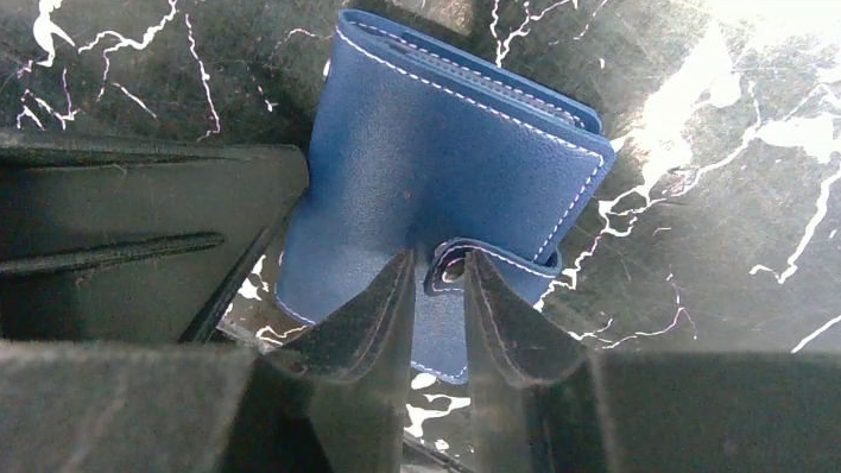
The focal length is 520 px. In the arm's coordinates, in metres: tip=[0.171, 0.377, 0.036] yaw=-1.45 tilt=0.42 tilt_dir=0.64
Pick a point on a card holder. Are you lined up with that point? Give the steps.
Card holder: pixel (462, 158)
Spot straight below the gripper: (432, 217)
Offset right in the image ≈ 0.013 m
Offset up in the image ≈ 0.031 m
Image right, in the arm's axes = (cos(yaw), sin(yaw)) = (cos(-1.45), sin(-1.45)) = (0.121, -0.993)
Image up, in the arm's axes = (-sin(yaw), cos(yaw)) = (0.993, 0.121)
Move = offset right × image right + offset up × image up = 0.013 × (0.121, -0.993) + 0.031 × (0.993, 0.121) = (0.032, -0.009) m
Goal = tip + move = (0.171, 0.377) + (0.032, -0.009) = (0.203, 0.368) m
Distance to move = √(0.032² + (-0.009)²) = 0.033 m
Lined up (within 0.02 m)? 0.033 ≥ 0.02, so no
